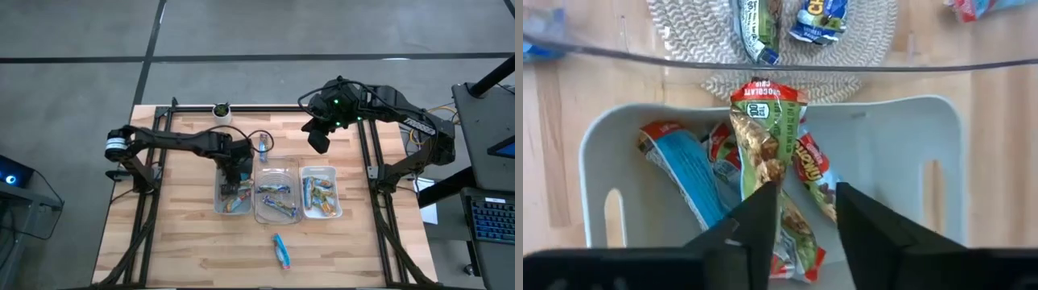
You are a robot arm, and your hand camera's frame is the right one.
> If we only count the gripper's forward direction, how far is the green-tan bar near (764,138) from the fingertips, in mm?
Close to 22 mm.
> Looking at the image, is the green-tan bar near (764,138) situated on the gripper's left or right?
Looks like left.
